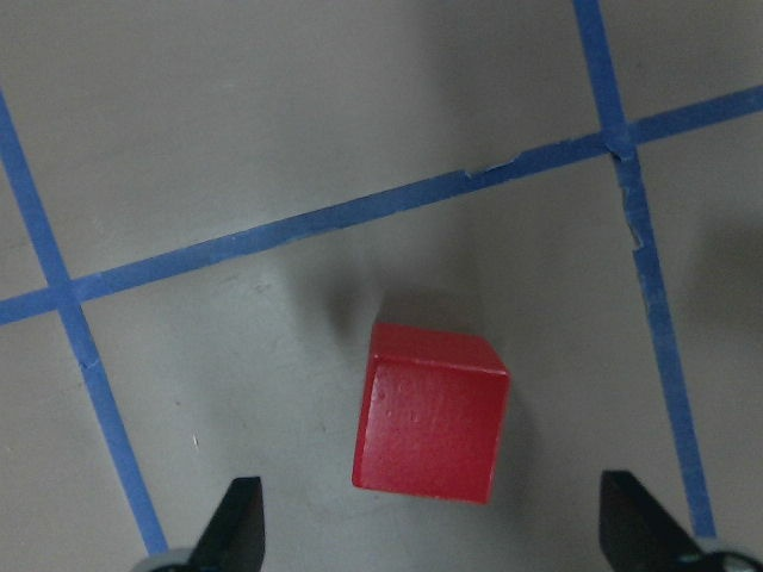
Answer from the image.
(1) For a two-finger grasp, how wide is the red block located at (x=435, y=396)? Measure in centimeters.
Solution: Probably around 4.7 cm.
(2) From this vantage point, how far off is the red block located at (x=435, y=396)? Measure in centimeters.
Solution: Depth: 18.6 cm.
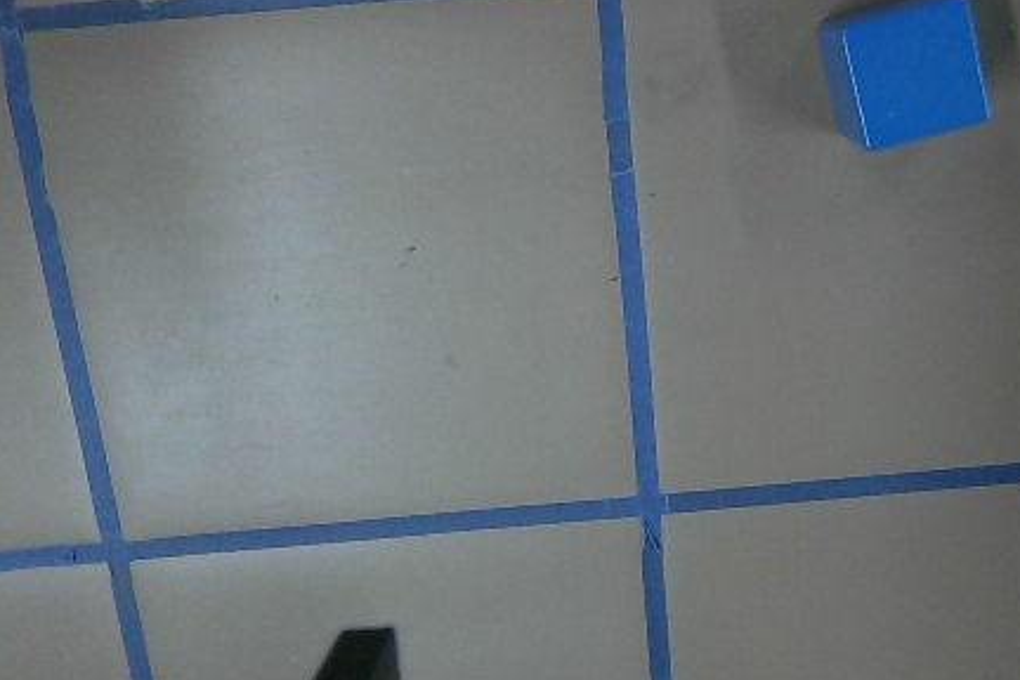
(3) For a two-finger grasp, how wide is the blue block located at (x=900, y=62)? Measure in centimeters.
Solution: Probably around 5.7 cm.
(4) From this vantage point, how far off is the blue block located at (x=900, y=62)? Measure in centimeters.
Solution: Depth: 40.9 cm.
